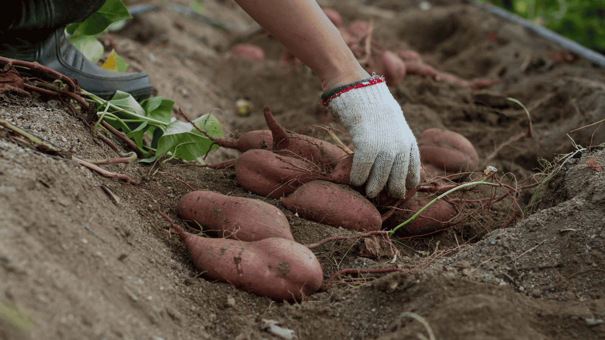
the red stripe on glove cuff at (x=353, y=87) camera range ... 71.3 centimetres.
the white knit glove at (x=376, y=136) camera range ... 69.9 centimetres.
point (x=475, y=214) camera range ... 77.2 centimetres.
the sweet potato at (x=258, y=265) camera range ... 56.9 centimetres.
the green leaf at (x=189, y=138) camera range ... 75.5 centimetres.
